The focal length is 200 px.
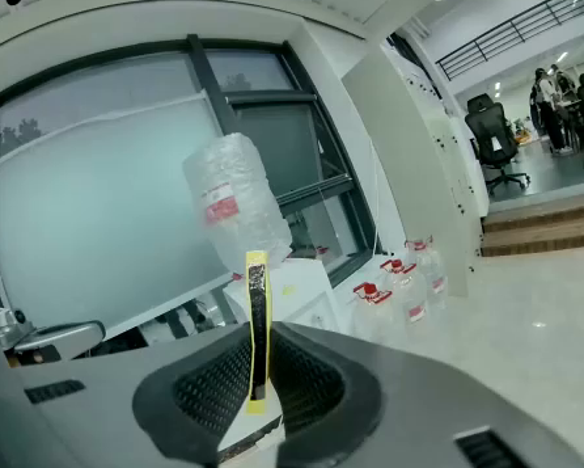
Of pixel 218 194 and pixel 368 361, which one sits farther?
pixel 218 194

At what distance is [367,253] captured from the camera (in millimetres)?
1683

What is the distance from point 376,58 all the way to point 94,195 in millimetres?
1882

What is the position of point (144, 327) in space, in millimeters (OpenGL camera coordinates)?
(-801, -535, -863)

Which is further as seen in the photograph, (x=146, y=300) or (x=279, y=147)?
(x=279, y=147)

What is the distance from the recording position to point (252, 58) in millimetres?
1349

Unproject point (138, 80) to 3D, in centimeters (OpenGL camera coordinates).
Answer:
(-94.2, 97.0, -80.5)

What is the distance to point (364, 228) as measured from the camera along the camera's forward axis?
5.469ft

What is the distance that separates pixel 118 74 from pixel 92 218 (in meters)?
0.954

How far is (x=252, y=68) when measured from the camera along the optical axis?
1342 mm

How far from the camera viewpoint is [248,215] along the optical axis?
525 mm

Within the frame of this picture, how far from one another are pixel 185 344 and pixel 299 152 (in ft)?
4.930

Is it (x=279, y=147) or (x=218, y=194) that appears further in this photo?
(x=279, y=147)

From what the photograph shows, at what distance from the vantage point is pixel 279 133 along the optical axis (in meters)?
1.330

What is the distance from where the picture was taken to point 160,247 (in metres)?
0.879

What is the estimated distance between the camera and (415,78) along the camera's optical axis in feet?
3.727

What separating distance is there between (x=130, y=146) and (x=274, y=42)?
1604 mm
